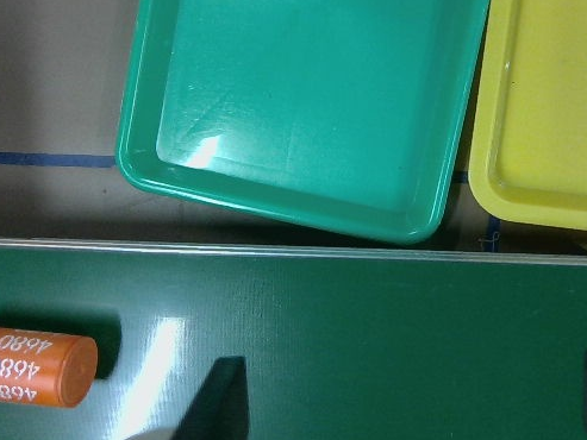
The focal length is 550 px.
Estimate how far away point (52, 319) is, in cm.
38.0
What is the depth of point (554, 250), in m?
0.434
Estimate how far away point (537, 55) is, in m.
0.422
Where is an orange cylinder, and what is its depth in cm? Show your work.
Pixel: (47, 369)
Opposite edges: (36, 403), (43, 332)
Apparent size = √((43 - 36)² + (403 - 332)²) = 71 px
Physical size ≈ 4.3 cm
Distance = focal length × physical size / apparent size = 550 × 4.3 / 71 = 33.3 cm
